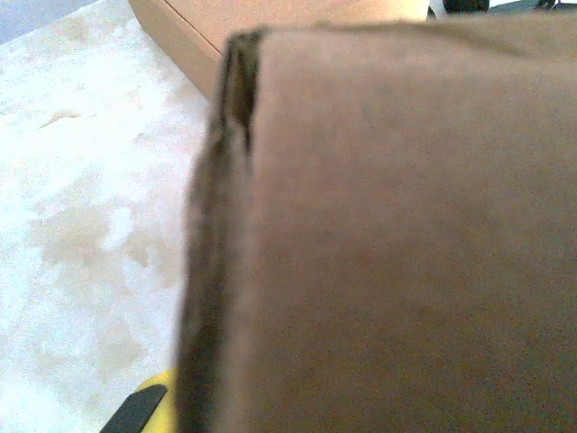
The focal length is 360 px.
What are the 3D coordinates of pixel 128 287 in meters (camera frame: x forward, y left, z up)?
(0.177, 0.077, -0.034)

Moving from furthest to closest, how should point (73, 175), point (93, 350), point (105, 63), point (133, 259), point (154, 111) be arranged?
point (105, 63) > point (154, 111) > point (73, 175) > point (133, 259) > point (93, 350)

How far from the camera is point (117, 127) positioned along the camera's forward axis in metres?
0.230

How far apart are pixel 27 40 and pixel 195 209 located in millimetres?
231

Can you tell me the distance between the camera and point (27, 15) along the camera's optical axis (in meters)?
0.301

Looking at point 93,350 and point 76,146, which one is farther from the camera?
point 76,146

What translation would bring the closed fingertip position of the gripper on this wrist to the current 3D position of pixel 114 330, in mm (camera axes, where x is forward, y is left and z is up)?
(74, 81, -19)

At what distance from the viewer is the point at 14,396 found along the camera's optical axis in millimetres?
157

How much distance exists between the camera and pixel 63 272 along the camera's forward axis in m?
0.184

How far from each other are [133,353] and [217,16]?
178 millimetres

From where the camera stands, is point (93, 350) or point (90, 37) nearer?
point (93, 350)

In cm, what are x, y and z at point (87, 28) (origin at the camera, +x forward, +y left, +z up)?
(28.6, 15.9, 15.6)

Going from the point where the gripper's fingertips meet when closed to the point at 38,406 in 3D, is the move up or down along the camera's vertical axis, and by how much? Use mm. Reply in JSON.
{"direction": "down", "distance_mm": 48}

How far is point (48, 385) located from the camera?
0.519ft

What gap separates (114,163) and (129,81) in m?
0.073

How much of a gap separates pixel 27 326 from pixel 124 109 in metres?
0.144

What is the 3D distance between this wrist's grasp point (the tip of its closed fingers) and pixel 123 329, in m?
0.108

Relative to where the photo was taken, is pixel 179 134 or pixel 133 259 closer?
pixel 133 259

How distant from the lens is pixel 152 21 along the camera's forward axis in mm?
240

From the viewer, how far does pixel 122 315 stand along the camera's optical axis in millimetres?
171

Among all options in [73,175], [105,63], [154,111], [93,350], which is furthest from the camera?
[105,63]

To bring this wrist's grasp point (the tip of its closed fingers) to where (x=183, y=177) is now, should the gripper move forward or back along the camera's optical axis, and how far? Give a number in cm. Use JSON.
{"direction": "forward", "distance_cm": 11.3}

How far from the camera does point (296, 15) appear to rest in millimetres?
187

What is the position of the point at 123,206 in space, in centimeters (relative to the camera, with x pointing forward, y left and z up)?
(20.1, 9.1, 0.8)

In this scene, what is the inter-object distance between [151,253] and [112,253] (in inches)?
0.87

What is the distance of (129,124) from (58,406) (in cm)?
16.4

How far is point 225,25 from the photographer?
0.615 feet
